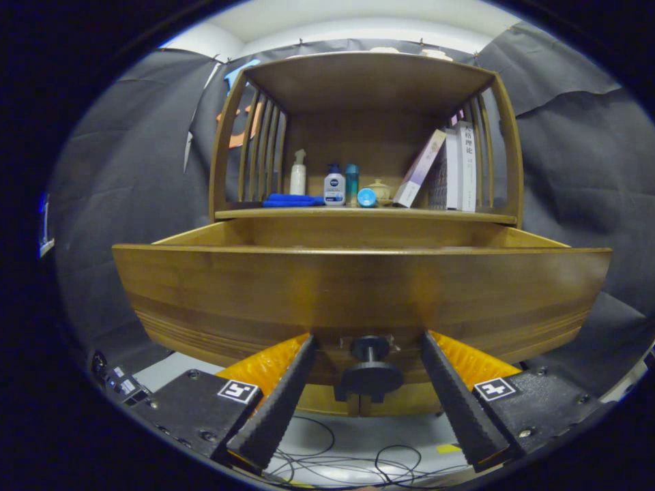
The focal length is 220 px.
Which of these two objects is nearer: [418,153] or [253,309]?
[253,309]

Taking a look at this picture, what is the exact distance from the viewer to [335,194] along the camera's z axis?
0.614 m

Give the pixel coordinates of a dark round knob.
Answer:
(370, 375)

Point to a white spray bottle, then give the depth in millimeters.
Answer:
(297, 174), 608 millimeters

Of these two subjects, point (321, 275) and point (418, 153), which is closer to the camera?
point (321, 275)

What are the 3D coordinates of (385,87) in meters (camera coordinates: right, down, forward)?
(0.120, -0.470, 0.404)

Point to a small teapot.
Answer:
(378, 191)

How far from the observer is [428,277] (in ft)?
0.403

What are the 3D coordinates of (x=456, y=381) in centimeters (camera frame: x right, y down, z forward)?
(5.3, 7.1, 6.6)

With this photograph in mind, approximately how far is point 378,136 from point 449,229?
0.431m

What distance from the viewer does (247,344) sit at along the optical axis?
0.161 meters

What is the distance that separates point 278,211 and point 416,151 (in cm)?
50.8

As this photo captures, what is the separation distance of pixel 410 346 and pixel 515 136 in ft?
1.365

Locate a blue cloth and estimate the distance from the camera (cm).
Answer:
(291, 200), 53.3 cm

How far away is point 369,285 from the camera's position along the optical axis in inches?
5.11

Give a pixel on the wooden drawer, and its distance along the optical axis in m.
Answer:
(363, 286), 0.131 m

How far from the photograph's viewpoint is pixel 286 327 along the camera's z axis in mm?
148

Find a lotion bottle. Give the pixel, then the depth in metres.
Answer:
(334, 187), 0.608 metres

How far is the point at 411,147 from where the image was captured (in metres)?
0.585

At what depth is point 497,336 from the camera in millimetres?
128

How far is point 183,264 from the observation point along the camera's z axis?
14.9 centimetres

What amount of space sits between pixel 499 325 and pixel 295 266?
16.7 centimetres

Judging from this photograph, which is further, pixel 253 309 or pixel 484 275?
pixel 253 309
